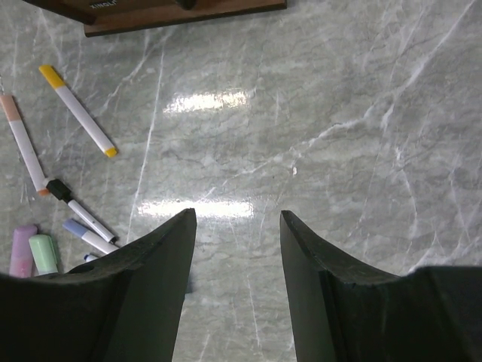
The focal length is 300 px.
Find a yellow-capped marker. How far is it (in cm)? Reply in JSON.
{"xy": [89, 124], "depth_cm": 31.8}
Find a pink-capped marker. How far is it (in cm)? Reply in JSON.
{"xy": [22, 258], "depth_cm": 37.8}
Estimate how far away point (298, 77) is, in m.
0.265
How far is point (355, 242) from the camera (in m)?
0.284
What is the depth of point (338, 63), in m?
0.254
